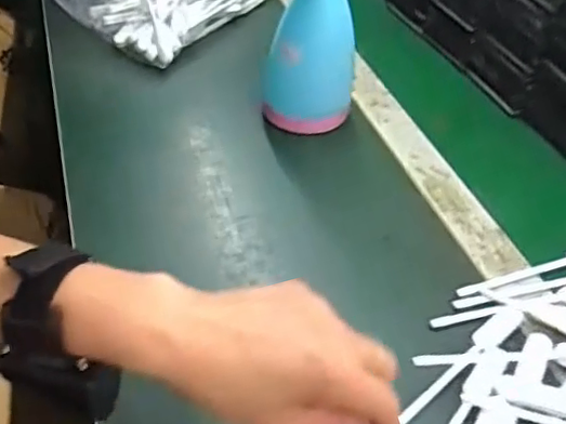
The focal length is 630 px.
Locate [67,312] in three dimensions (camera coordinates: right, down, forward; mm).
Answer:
(-110, 51, 309)

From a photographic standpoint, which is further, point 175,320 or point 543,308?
point 543,308

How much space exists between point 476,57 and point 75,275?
0.526 metres

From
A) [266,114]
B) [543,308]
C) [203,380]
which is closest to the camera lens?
[203,380]

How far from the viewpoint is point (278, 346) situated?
0.314 meters

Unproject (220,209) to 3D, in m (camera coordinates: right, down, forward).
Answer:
(-0.055, -0.002, 0.535)

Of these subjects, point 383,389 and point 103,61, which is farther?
point 103,61

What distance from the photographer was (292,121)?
60.9 cm

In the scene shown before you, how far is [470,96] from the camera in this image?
0.700 meters

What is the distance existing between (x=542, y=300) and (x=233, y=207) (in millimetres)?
237

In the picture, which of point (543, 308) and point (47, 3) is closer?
point (543, 308)

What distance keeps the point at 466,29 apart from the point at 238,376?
1.694 ft

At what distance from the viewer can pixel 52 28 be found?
2.297 feet

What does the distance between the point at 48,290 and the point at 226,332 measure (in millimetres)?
93

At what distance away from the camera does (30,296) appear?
0.307 metres

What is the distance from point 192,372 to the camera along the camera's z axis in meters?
0.307

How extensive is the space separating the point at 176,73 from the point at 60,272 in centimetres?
43.6

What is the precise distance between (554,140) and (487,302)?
0.215 metres

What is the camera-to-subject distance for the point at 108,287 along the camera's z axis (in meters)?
0.319

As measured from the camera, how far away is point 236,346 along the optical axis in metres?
0.311

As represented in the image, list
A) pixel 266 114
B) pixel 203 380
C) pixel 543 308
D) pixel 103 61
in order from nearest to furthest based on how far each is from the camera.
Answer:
pixel 203 380, pixel 543 308, pixel 266 114, pixel 103 61

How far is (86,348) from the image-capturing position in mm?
310

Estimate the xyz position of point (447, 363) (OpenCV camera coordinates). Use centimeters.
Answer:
(10.0, 9.7, 43.2)
